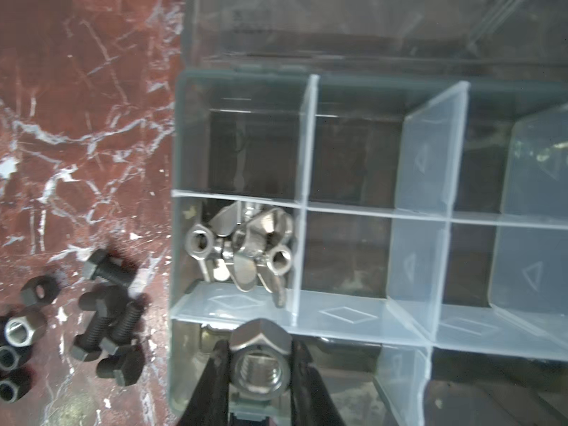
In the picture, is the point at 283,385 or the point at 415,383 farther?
the point at 415,383

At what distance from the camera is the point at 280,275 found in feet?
0.512

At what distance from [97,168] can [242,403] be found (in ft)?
0.645

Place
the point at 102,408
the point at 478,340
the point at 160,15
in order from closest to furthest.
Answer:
the point at 478,340, the point at 160,15, the point at 102,408

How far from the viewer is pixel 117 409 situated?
0.637 ft

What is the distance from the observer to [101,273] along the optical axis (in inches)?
6.61

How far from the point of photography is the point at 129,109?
0.570ft

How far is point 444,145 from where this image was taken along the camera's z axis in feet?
0.447

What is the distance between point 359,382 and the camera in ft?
0.648

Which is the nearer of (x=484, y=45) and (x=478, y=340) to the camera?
(x=478, y=340)

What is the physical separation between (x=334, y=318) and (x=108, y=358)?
7.27 inches

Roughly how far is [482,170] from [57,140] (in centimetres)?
32.4

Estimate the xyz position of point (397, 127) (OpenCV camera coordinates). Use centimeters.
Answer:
(8.0, -5.7, 18.2)

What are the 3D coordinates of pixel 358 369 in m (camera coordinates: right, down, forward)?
(0.057, 0.116, 0.197)

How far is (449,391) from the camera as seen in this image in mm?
200

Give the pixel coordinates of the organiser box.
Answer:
[179,147]

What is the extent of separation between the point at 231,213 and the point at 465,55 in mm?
192

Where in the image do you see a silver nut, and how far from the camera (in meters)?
(258, 365), 0.083 meters

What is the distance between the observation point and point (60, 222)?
178mm
